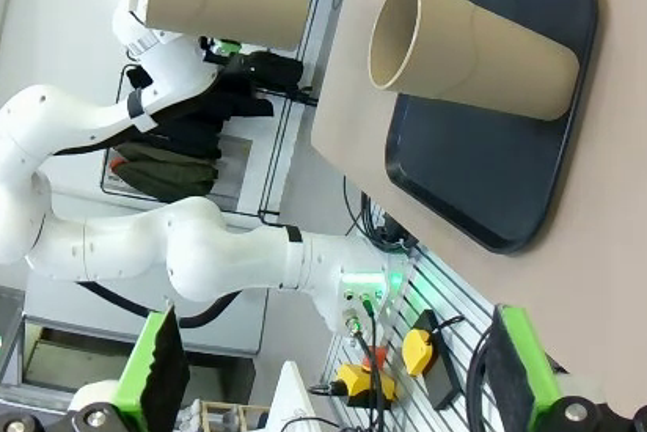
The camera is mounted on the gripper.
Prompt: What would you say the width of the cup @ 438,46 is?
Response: 73 millimetres

